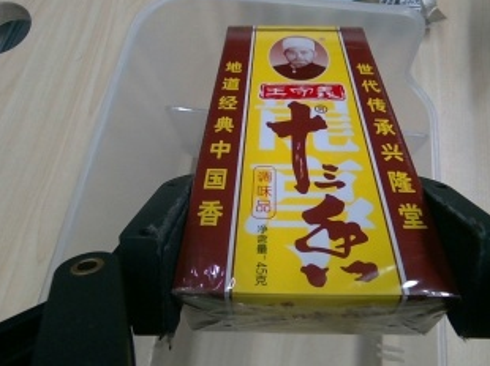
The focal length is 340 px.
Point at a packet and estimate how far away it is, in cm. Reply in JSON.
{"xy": [312, 256], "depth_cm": 7.4}
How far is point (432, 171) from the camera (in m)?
0.163
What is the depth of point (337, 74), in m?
0.117
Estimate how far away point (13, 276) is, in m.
0.202
